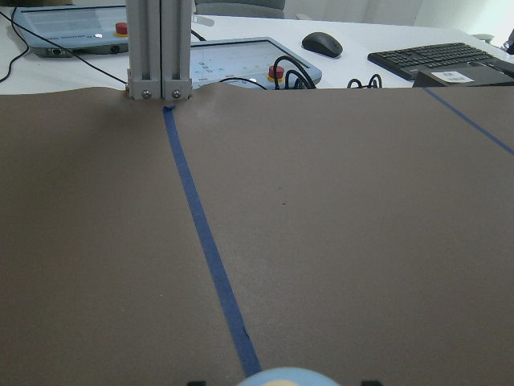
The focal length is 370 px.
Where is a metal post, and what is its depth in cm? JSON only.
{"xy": [160, 47], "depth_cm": 38.4}
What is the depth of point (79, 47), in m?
0.699
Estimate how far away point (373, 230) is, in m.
0.303
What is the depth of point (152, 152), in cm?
34.3
